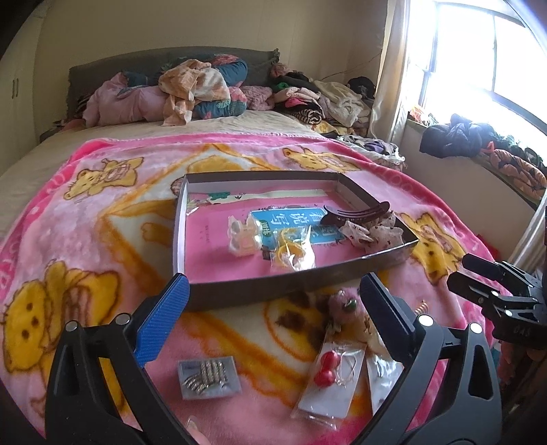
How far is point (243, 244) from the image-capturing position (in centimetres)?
22.6

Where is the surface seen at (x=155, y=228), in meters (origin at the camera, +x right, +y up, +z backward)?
(-0.160, -0.015, -0.255)

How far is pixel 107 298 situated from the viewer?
0.496ft

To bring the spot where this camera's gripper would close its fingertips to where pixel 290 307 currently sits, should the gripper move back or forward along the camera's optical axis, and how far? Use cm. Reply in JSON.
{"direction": "forward", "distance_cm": 6.0}

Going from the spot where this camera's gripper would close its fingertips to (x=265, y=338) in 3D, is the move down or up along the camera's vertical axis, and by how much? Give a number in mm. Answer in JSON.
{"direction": "down", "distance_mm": 70}

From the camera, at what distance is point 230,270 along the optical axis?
0.222 meters

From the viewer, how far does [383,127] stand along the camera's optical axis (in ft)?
5.220

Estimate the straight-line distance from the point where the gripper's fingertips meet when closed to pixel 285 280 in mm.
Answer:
55

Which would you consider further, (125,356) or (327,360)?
(327,360)

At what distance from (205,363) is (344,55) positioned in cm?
297.4

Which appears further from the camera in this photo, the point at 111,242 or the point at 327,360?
the point at 111,242

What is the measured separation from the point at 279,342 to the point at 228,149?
1.670 feet

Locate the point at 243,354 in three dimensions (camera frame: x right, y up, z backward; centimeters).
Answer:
(-2.5, -11.3, -14.7)

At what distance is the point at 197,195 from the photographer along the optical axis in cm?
34.1

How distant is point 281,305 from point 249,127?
2.921 feet

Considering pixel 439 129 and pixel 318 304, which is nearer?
pixel 318 304

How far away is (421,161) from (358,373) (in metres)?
1.862

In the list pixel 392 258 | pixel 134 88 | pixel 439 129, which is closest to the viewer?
pixel 392 258

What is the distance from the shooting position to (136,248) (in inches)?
8.61

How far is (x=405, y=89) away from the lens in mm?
1332

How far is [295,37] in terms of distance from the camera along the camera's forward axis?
66.90 inches

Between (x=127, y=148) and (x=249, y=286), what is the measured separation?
23.73 inches

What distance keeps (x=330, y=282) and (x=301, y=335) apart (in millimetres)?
67

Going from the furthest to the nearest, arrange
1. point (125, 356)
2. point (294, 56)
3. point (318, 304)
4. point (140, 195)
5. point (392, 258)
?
point (294, 56) → point (140, 195) → point (392, 258) → point (318, 304) → point (125, 356)

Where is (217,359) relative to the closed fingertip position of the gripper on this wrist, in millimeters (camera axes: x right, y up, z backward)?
(-41, -70, 4)

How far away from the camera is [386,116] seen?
153.3cm

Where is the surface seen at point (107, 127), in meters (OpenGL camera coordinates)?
(-0.992, 0.540, -0.884)
